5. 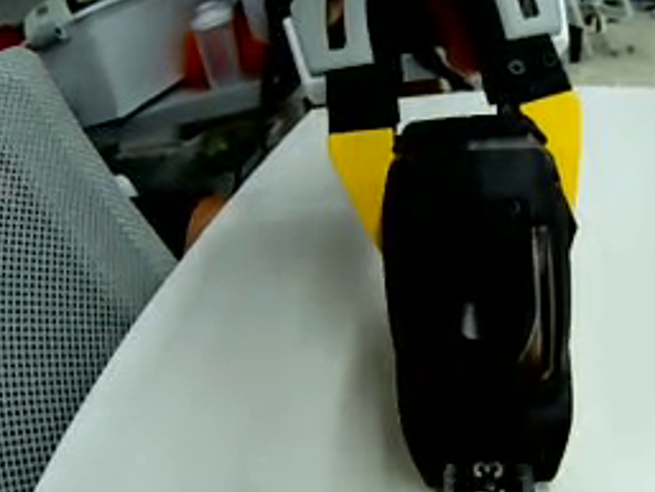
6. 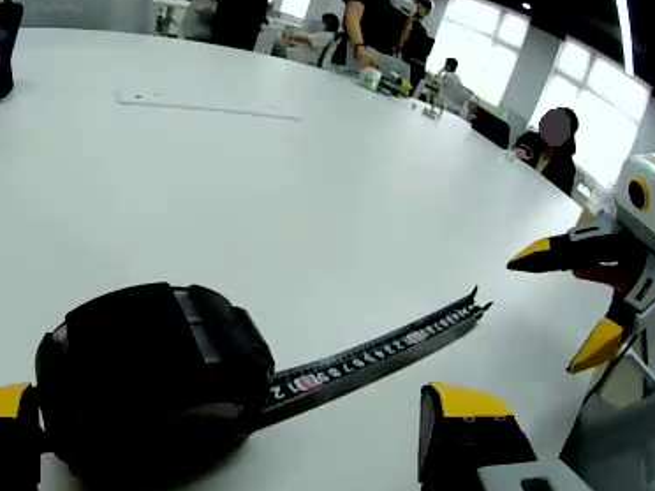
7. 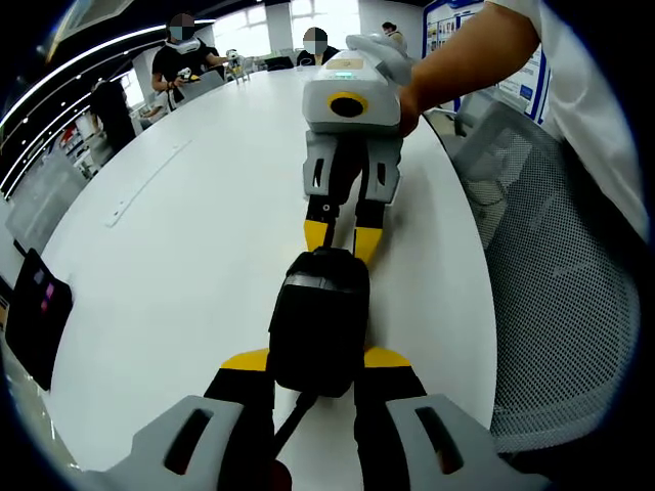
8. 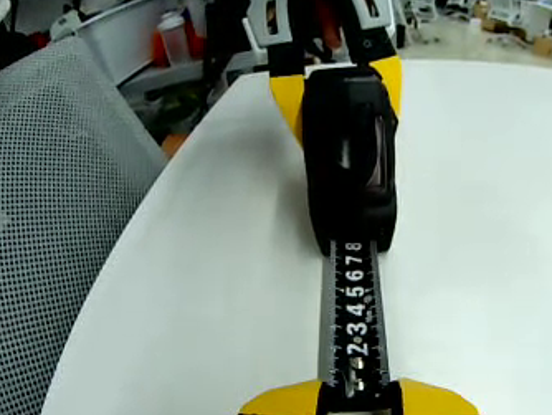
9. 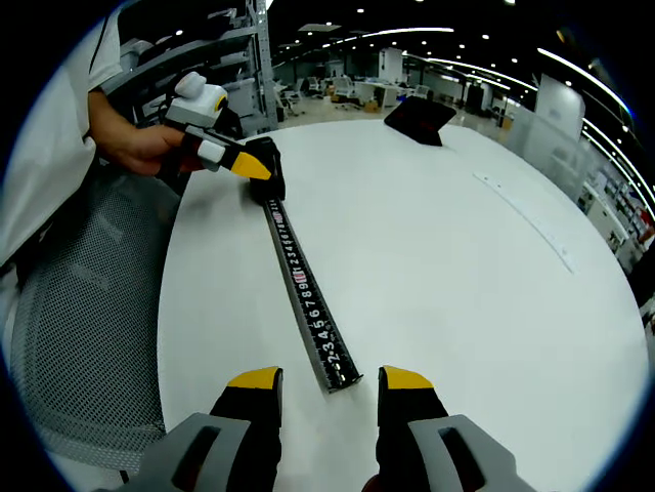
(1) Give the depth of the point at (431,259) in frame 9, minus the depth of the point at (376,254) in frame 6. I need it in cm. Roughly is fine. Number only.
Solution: -15
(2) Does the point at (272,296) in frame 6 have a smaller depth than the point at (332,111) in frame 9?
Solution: yep
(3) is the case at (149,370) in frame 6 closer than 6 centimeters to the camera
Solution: nope
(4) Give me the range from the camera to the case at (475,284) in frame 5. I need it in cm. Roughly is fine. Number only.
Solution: 12
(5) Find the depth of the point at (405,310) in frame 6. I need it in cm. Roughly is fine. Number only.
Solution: 31
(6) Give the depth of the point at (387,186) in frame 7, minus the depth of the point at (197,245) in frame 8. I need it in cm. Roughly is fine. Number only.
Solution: -5
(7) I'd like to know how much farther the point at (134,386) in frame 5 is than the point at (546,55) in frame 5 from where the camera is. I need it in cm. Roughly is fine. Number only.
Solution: 6
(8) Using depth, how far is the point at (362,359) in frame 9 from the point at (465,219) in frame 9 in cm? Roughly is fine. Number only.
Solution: 24
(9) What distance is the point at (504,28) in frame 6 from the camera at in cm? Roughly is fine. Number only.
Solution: 479
